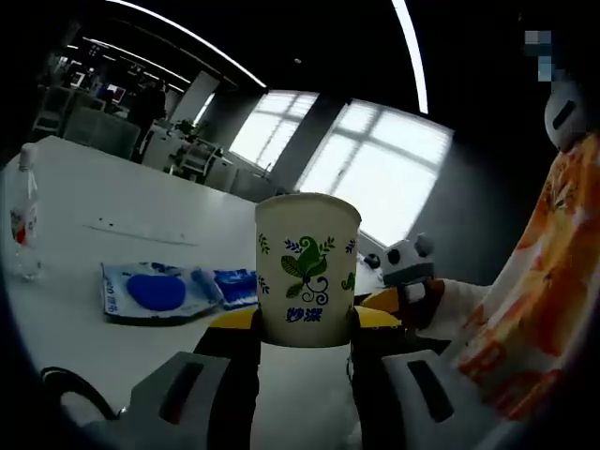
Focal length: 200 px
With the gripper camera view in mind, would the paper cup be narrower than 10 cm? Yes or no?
yes
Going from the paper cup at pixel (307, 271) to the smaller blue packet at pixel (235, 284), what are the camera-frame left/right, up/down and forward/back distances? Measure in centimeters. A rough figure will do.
15 cm left, 10 cm down, 28 cm forward
